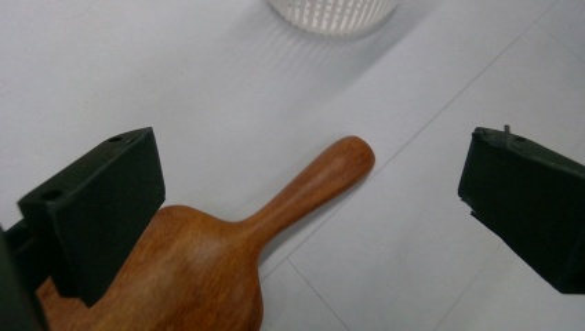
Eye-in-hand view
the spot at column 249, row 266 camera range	15.0 centimeters.
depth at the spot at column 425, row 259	19.4 centimeters.
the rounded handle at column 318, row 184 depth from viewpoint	18.0 centimeters.
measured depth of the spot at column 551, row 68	25.5 centimeters.
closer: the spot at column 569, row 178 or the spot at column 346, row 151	The spot at column 569, row 178.
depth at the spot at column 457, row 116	22.9 centimeters.
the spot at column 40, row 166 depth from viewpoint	18.5 centimeters.
